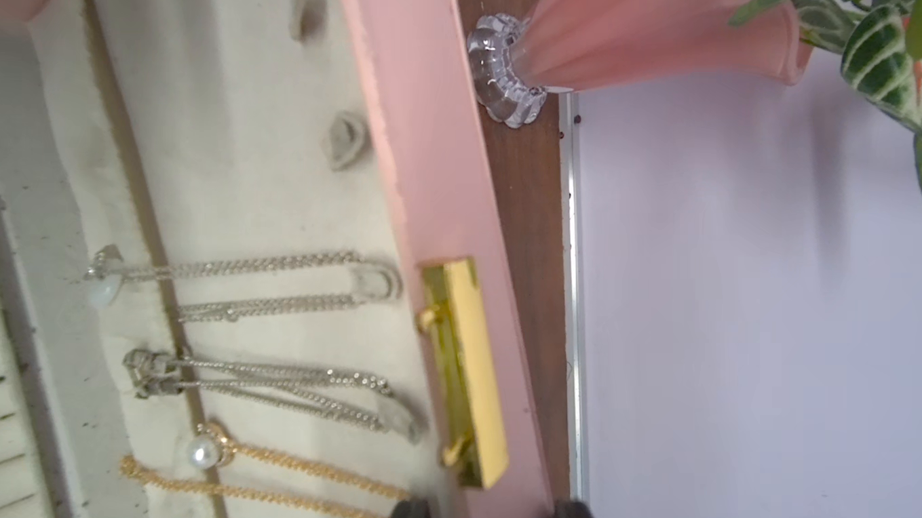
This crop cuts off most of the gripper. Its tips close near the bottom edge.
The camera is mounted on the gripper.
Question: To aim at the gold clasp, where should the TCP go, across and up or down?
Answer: left by 0.1 centimetres; up by 3.9 centimetres

